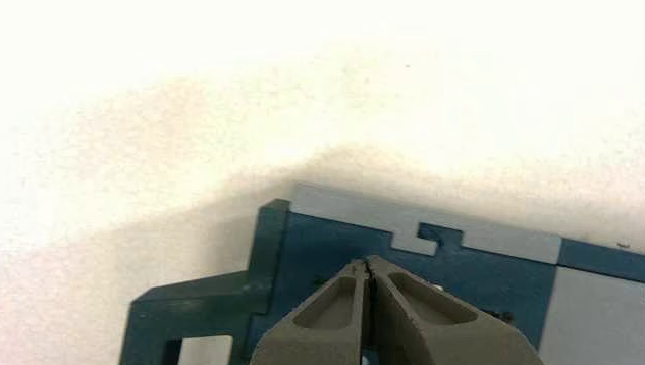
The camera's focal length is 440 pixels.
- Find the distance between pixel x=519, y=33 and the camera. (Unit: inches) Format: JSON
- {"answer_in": 9.6}
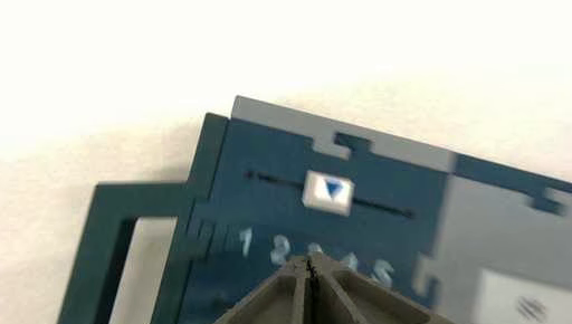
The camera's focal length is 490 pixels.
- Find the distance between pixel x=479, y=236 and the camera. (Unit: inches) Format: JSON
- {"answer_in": 8.3}
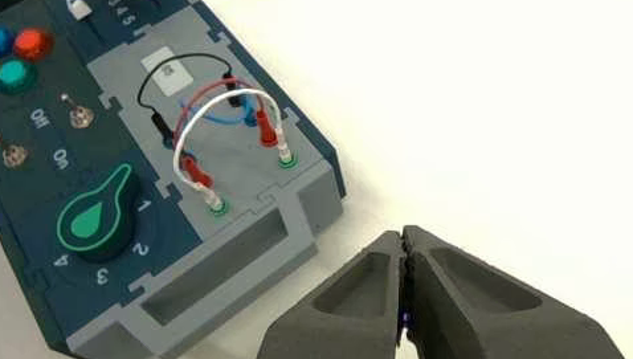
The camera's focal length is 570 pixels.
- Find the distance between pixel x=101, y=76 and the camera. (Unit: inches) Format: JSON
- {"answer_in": 18.2}
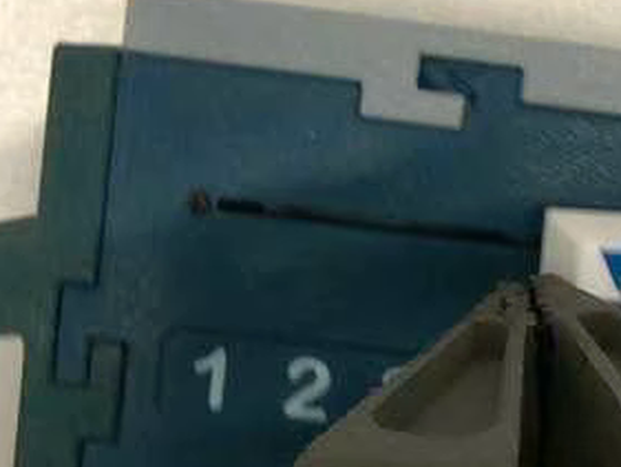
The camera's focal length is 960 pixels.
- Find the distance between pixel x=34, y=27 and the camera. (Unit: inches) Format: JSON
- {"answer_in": 9.4}
